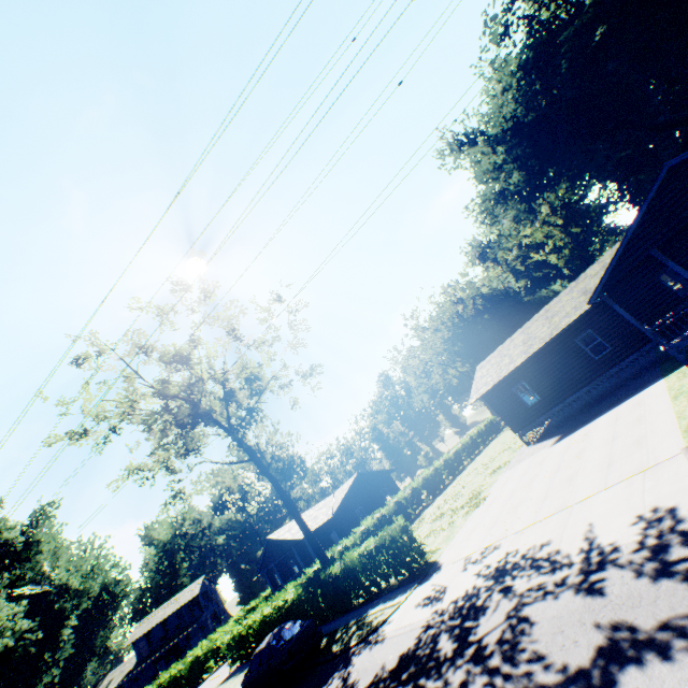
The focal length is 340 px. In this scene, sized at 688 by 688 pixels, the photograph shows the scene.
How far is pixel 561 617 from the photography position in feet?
20.3

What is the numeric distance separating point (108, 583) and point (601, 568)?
8965 centimetres

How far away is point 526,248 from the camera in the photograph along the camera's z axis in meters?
56.2

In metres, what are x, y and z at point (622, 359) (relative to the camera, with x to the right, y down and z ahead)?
(16.08, 0.90, 19.83)

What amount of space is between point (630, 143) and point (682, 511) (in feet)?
153

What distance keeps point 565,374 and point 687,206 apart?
10770 millimetres

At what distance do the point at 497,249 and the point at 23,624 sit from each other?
72.6 meters

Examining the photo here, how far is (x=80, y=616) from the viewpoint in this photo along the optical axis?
5681 cm

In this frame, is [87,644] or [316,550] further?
[87,644]

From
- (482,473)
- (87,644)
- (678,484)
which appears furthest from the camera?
(87,644)

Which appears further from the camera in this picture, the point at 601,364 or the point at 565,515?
the point at 601,364

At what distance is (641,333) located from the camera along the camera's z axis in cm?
1919

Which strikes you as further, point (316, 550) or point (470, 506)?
point (316, 550)

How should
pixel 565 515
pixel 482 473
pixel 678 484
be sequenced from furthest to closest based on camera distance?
pixel 482 473
pixel 565 515
pixel 678 484

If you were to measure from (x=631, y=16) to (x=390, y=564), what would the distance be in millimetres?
44207

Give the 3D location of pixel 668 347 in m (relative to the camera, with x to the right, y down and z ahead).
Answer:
(13.95, 0.16, 14.80)

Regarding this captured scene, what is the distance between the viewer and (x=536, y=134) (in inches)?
1517

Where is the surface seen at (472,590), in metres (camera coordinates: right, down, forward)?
(3.58, 6.87, 9.59)

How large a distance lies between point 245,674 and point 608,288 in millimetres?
24440

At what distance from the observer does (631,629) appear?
4980 millimetres

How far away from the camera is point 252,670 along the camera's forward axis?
1455 centimetres

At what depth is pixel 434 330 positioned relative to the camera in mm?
47312

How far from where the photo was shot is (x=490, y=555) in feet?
36.0
